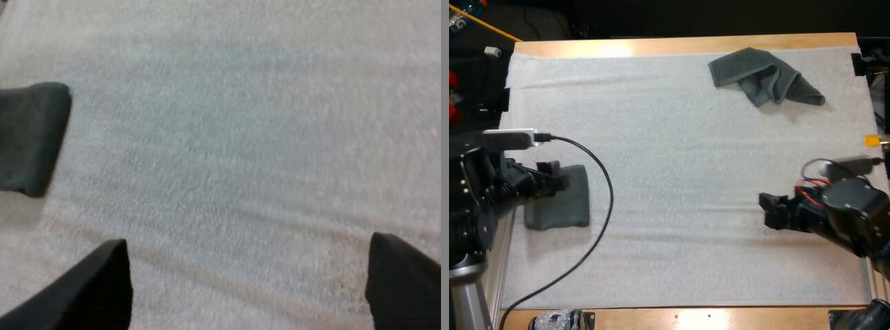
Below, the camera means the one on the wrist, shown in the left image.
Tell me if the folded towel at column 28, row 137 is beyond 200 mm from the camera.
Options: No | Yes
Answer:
Yes
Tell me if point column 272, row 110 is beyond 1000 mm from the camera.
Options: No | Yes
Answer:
No
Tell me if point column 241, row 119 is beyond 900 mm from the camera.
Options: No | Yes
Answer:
No
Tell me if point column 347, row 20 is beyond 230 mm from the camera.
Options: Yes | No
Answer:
Yes
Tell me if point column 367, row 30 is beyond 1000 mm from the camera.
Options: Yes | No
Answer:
No
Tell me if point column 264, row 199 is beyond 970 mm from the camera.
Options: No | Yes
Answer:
No
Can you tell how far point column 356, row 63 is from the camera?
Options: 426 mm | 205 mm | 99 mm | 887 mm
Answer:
426 mm
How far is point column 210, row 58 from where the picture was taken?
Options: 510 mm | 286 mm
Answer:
510 mm
